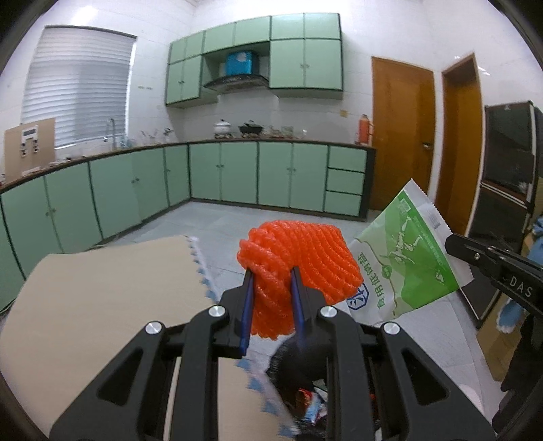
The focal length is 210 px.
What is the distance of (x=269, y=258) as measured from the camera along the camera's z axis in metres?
0.109

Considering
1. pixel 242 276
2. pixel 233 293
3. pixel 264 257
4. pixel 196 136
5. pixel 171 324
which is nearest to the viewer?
pixel 233 293

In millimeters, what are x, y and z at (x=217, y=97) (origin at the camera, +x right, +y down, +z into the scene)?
(-800, -1781, 2512)

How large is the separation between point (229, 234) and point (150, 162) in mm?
1127

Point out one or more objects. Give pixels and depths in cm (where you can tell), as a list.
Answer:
- orange foam net (298, 257)
- green-and-white printed packet (404, 257): 16.7 cm
- window blind (75, 85)

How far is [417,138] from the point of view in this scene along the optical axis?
79.91 inches

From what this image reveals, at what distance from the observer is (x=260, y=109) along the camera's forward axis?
2437 millimetres

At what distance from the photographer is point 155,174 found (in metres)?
1.894

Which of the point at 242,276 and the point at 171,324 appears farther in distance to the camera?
the point at 242,276

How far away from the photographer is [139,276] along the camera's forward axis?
1.142 ft

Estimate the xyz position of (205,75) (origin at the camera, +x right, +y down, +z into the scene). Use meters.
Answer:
(-0.892, -1.936, 2.124)

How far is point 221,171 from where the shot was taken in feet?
7.567

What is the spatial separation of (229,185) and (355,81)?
202.7 centimetres

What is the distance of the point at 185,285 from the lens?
1.119 feet

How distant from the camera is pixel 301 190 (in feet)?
6.962

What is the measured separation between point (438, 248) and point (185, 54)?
3239mm

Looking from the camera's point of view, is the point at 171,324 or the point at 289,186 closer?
the point at 171,324

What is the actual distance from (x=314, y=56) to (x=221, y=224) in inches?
78.74
